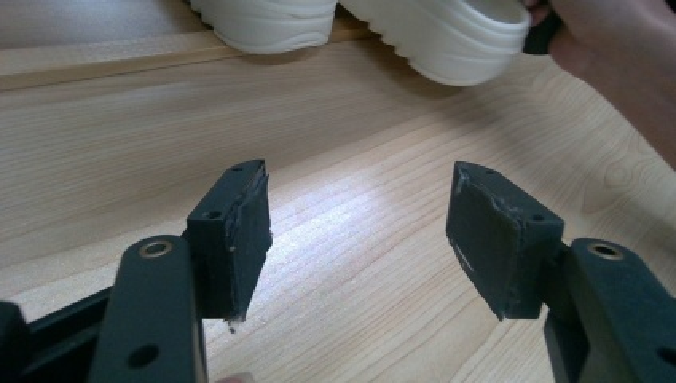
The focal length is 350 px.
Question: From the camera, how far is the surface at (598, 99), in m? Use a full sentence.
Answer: The surface at (598, 99) is at a depth of 0.398 m.

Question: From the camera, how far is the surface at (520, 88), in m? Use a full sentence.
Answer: The surface at (520, 88) is at a depth of 0.354 m.

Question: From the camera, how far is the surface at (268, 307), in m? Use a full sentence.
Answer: The surface at (268, 307) is at a depth of 0.158 m.

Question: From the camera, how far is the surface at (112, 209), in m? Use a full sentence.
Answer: The surface at (112, 209) is at a depth of 0.162 m.

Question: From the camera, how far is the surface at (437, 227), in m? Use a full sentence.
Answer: The surface at (437, 227) is at a depth of 0.215 m.

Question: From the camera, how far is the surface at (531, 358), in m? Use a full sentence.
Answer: The surface at (531, 358) is at a depth of 0.183 m.

